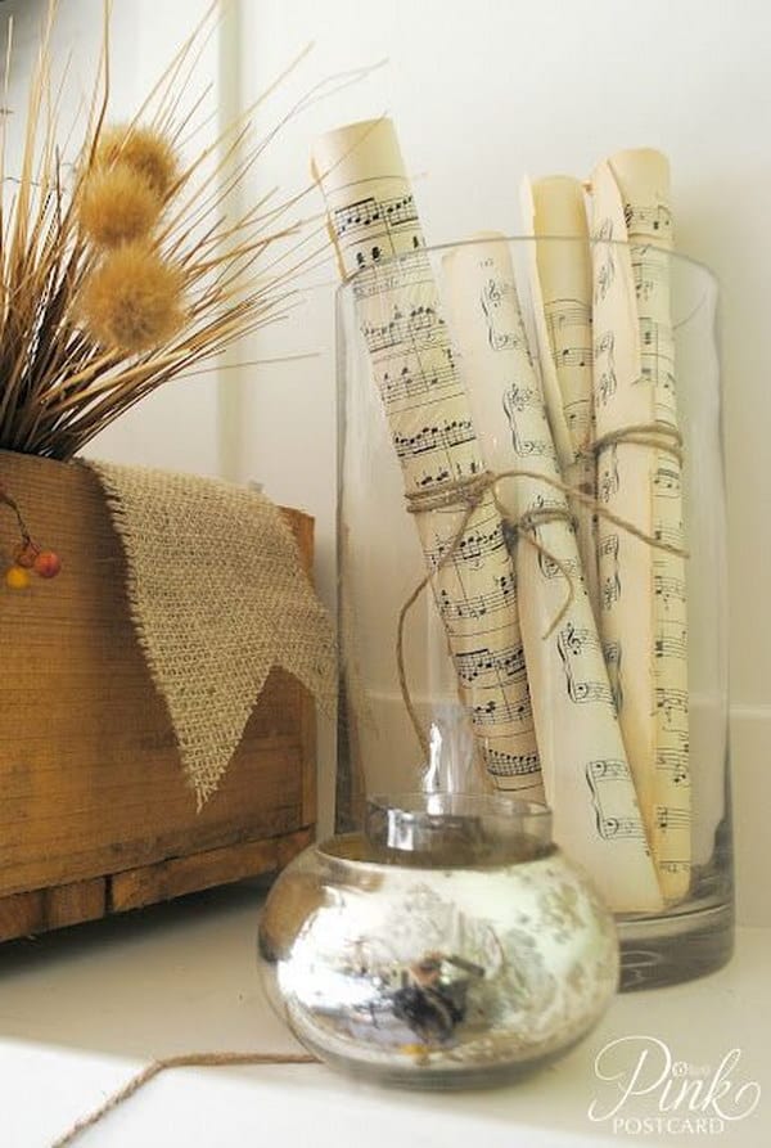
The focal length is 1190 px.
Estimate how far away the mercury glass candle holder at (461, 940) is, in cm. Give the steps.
Edge pixels: (257, 940), (617, 940)
Physical size ~ 11.0 cm
Size in pixels = 617 - 257 = 360 px
Depth = focal length * physical size / size in pixels = 1190 * 11.0 / 360 = 36.4 cm
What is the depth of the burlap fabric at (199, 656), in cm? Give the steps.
Edge pixels: (95, 464), (206, 803)
Physical size ~ 17.3 cm
Size in pixels = sqrt((206 - 95)**2 + (803 - 464)**2) = 357 px
Depth = focal length * physical size / size in pixels = 1190 * 17.3 / 357 = 57.7 cm
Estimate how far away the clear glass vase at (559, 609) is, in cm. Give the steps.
Edge pixels: (606, 236), (630, 992)
Physical size ~ 34.0 cm
Size in pixels = sqrt((630 - 606)**2 + (992 - 236)**2) = 756 px
Depth = focal length * physical size / size in pixels = 1190 * 34.0 / 756 = 53.5 cm
